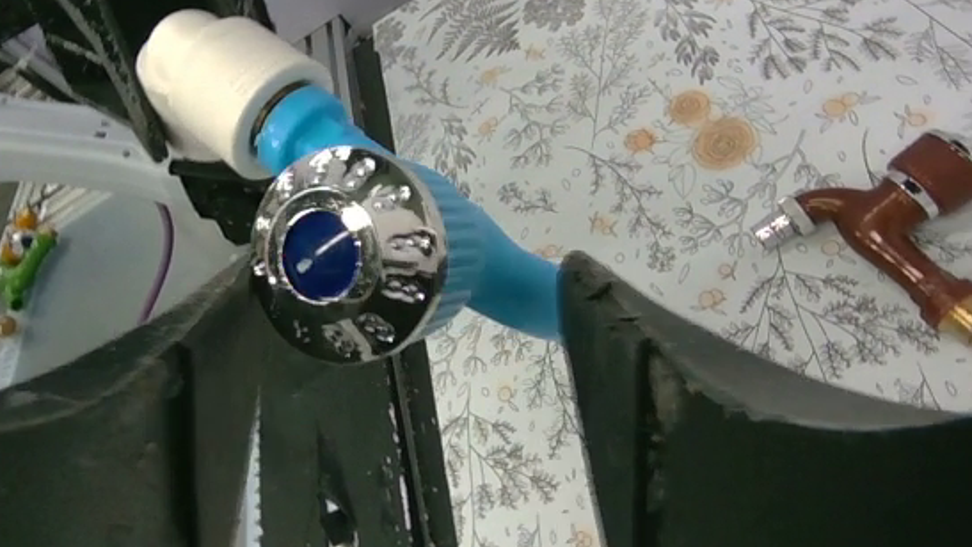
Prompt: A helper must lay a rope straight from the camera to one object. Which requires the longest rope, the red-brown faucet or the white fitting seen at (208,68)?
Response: The red-brown faucet.

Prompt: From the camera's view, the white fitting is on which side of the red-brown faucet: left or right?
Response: Left.

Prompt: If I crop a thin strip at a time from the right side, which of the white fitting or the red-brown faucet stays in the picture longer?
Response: The white fitting.

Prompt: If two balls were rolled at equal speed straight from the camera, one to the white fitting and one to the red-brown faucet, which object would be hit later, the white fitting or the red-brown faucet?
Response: The red-brown faucet.

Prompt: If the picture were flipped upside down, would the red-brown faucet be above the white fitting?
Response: Yes.

